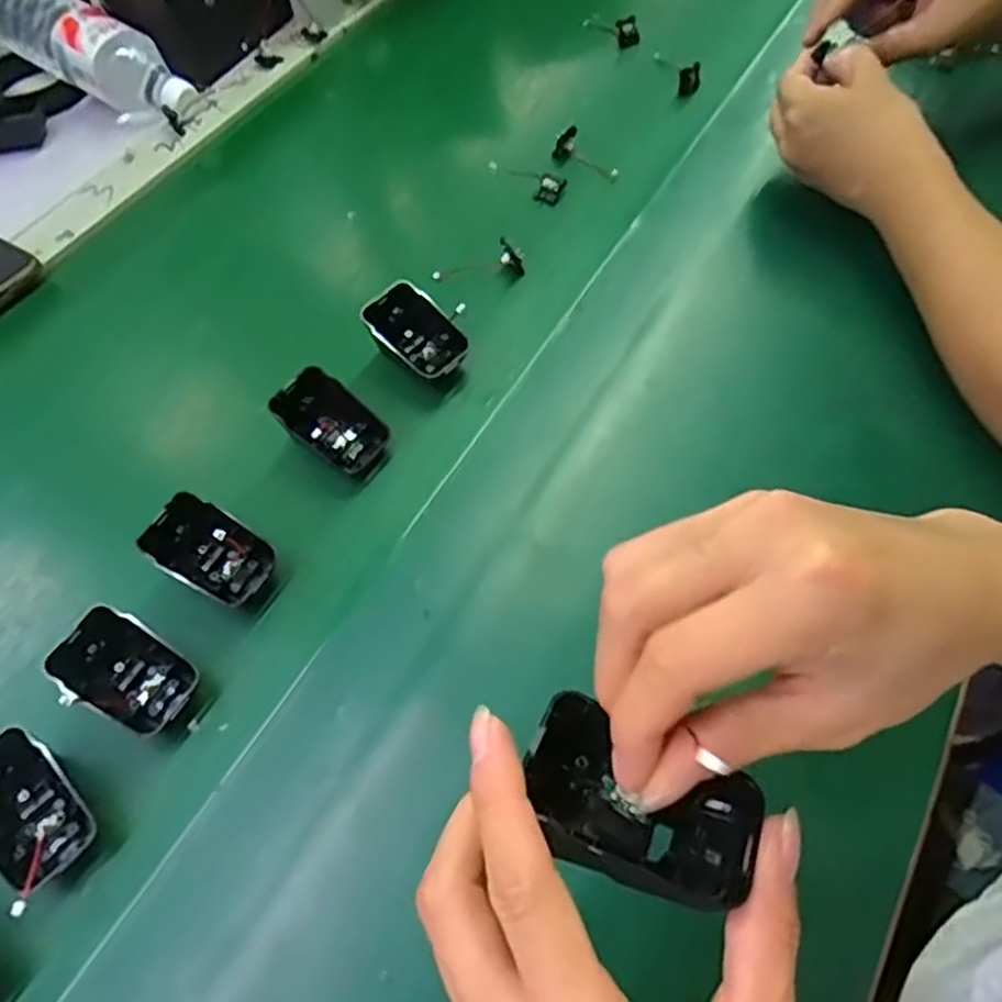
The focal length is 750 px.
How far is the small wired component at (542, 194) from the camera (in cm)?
58.8
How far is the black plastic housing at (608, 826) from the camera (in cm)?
22.7
